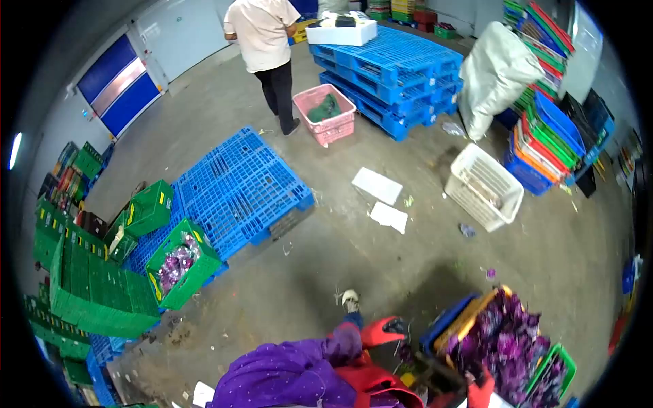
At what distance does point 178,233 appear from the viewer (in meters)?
1.197

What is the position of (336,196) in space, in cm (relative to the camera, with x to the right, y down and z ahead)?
(5.3, -6.5, 150.7)

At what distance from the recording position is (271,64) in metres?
1.186

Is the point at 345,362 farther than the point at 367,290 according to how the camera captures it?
No

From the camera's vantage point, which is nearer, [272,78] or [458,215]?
[458,215]

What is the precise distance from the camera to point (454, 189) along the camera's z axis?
1254 mm

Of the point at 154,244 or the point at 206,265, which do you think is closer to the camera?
the point at 206,265

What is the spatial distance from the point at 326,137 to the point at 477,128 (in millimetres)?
1360

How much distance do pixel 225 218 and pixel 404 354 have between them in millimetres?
1482

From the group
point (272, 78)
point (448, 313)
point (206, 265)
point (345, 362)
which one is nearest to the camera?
point (345, 362)

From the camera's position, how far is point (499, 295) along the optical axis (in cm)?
58.0

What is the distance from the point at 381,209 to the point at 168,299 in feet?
5.164

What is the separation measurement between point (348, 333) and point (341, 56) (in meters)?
1.701

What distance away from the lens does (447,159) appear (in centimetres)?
152.0

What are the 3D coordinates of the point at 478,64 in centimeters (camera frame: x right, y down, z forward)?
(126.9, -119.9, 112.4)

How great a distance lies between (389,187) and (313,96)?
109.6 centimetres

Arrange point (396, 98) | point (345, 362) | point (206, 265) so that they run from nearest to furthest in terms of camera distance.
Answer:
point (345, 362)
point (206, 265)
point (396, 98)

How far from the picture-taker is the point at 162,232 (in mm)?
1343

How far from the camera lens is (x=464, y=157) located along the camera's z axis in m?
1.313

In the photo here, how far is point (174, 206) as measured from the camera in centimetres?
143.6

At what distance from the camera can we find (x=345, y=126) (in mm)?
1626

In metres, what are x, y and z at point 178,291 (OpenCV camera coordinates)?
(-0.961, 0.551, 1.004)

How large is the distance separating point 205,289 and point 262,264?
1.688 feet
